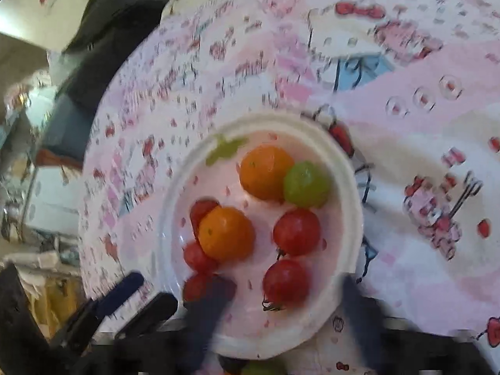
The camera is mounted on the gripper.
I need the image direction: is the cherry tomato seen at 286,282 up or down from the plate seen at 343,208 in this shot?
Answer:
Down
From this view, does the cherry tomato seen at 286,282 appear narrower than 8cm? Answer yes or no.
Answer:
Yes
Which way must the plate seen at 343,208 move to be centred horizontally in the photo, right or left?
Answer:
Left
